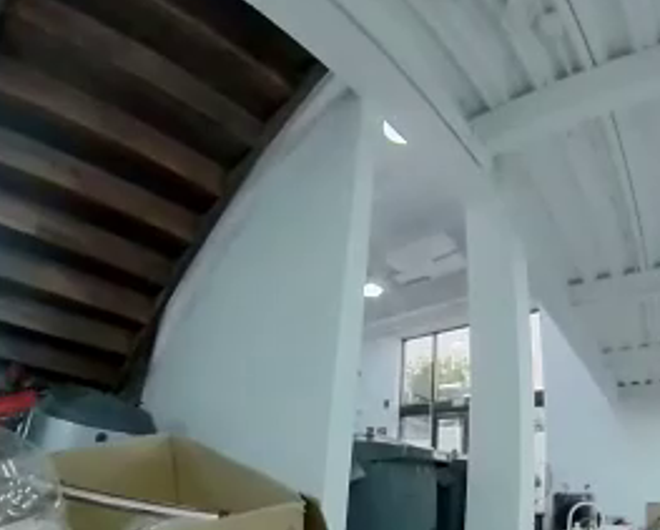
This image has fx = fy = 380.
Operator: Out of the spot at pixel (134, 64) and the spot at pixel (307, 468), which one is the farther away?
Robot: spot at pixel (134, 64)
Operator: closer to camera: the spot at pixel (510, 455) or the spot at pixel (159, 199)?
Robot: spot at pixel (510, 455)
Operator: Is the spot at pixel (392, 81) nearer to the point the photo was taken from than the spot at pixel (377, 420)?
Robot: yes
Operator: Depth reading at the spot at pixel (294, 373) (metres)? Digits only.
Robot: 1.16
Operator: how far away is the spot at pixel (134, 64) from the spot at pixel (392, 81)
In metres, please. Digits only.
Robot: 1.02
